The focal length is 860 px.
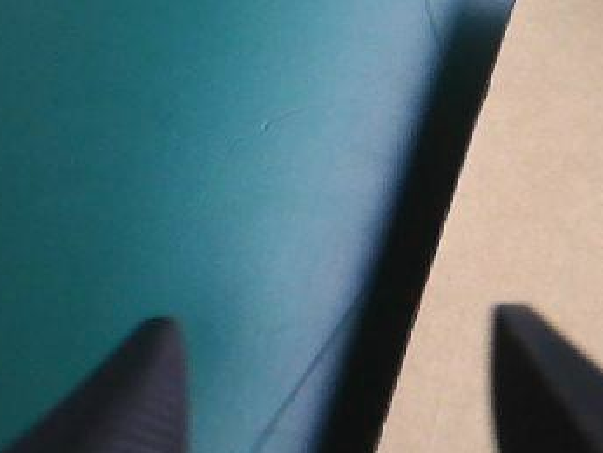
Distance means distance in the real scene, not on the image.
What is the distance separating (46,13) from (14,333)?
0.357 feet

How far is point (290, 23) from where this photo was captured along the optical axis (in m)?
0.312

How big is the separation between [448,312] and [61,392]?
0.421 feet

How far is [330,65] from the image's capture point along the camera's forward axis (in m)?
0.313

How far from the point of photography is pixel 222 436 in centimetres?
29.9

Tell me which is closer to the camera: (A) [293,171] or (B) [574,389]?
(B) [574,389]

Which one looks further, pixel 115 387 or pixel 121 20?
pixel 121 20

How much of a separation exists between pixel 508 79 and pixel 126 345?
0.679 ft

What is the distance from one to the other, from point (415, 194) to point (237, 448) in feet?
0.354

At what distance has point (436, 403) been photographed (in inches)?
10.90

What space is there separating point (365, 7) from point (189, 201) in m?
0.098

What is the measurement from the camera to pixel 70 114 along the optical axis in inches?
11.68

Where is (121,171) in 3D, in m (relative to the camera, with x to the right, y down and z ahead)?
(-0.062, -0.019, 0.298)

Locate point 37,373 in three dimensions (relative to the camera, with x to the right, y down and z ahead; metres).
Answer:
(-0.085, 0.047, 0.290)

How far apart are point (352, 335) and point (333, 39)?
0.355 feet

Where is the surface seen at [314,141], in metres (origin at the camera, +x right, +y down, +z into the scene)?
(0.005, -0.031, 0.311)

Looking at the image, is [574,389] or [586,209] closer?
[574,389]

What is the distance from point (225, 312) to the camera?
0.301m

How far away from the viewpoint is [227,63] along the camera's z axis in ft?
1.006

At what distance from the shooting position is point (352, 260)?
1.017 ft

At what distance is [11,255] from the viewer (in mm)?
291
